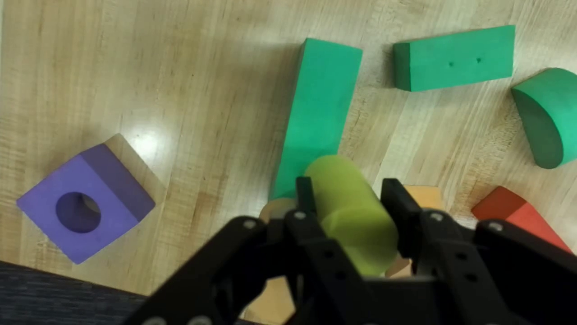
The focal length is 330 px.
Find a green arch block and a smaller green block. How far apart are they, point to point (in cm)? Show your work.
Green arch block: pixel (317, 103), depth ≈ 21.5 cm
Smaller green block: pixel (460, 58), depth ≈ 24.4 cm
Gap in the image plane ≈ 11.4 cm
Depth gap = 24.4 - 21.5 = 2.9 cm
Total distance = √(gap in the image plane² + depth gap²) = √(11.4² + 2.9²) = 11.8 cm
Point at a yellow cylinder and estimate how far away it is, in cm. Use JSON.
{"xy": [345, 199], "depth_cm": 14.8}
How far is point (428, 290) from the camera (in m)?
0.090
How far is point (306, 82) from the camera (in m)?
0.211
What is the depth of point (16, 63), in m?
0.289
